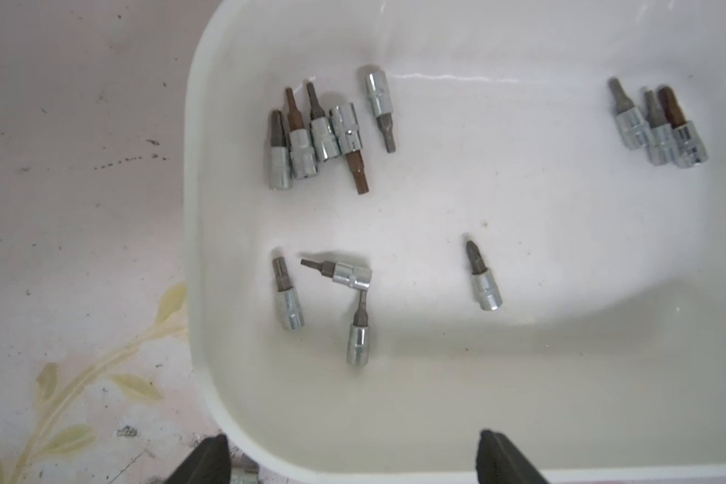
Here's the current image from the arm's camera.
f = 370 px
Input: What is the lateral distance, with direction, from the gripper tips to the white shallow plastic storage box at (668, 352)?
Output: 16.2 centimetres to the right
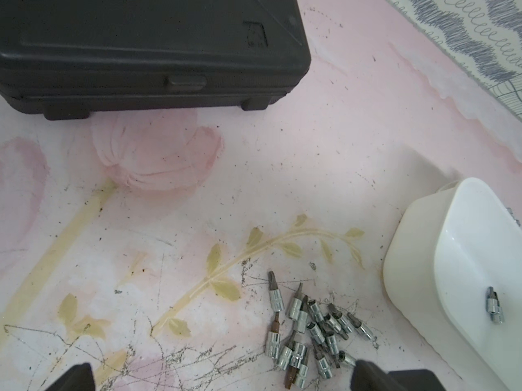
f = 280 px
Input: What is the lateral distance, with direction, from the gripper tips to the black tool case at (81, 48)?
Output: 8.0 centimetres to the left
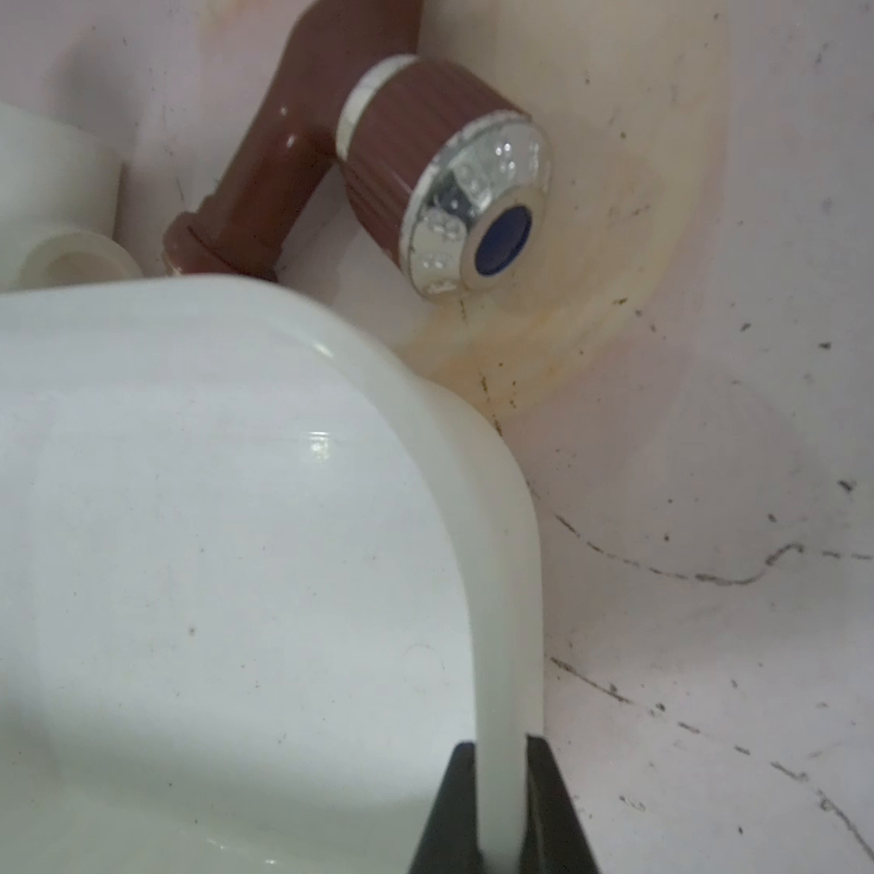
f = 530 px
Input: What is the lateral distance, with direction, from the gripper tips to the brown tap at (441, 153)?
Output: 1.0 centimetres to the left
